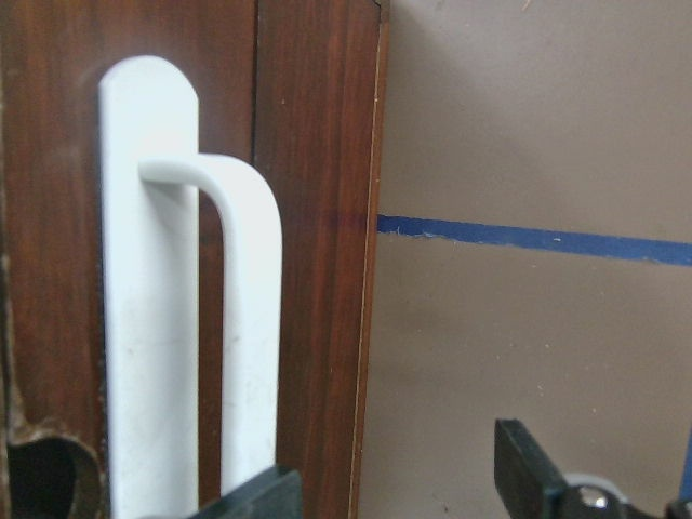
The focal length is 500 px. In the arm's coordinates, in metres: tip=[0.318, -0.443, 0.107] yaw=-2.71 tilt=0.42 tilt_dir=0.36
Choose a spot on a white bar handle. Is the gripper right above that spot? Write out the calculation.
White bar handle: pixel (149, 157)
Where the gripper would land: (459, 356)
Gap right in the picture ≈ -0.033 m
Gap up in the picture ≈ 0.086 m
Picture right, in the arm's axes = (cos(yaw), sin(yaw)) = (cos(-2.71), sin(-2.71)) = (-0.908, -0.418)
Picture up, in the arm's axes = (-sin(yaw), cos(yaw)) = (0.418, -0.908)
Move = gap right · picture right + gap up · picture up = -0.033 · (-0.908, -0.418) + 0.086 · (0.418, -0.908) = (0.066, -0.064) m
New position = tip + move = (0.318, -0.443) + (0.066, -0.064) = (0.384, -0.507) m
Length of the move = √(0.066² + (-0.064)²) = 0.092 m
Lined up (within 0.02 m)? 0.092 ≥ 0.02, so no
